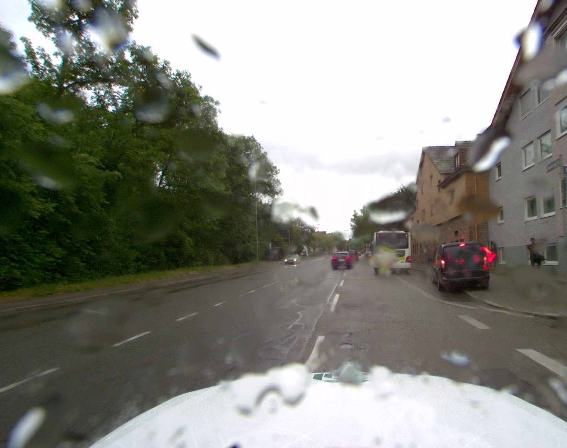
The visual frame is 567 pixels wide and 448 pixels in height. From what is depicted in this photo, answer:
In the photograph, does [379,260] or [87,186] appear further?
[379,260]

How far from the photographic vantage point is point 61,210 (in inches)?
711

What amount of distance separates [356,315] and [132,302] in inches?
324

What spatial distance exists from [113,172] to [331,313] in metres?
17.7

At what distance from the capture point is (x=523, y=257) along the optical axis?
647 inches

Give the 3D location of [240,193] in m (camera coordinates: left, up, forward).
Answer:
(3.91, 2.93, 34.55)

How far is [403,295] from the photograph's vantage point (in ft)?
35.7

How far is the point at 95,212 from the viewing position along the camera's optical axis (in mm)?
18568

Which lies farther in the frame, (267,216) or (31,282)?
(267,216)

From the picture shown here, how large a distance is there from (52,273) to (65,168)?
5599mm

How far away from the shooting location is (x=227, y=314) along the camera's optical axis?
27.4 ft

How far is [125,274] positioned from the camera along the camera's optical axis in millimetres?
23107

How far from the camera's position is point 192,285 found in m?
17.9

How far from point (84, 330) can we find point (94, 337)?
100cm

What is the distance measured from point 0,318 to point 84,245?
9.80 meters

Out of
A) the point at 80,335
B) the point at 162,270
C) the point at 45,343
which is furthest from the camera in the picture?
the point at 162,270

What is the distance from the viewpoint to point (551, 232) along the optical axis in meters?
13.9

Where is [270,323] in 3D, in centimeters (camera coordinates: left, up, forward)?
(21, -206, 701)

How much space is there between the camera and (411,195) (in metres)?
44.7

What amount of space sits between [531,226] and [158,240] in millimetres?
24598

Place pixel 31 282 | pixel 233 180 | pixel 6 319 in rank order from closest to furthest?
1. pixel 6 319
2. pixel 31 282
3. pixel 233 180

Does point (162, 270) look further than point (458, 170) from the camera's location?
Yes

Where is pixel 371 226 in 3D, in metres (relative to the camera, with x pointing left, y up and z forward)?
(-13.84, -0.40, 49.60)
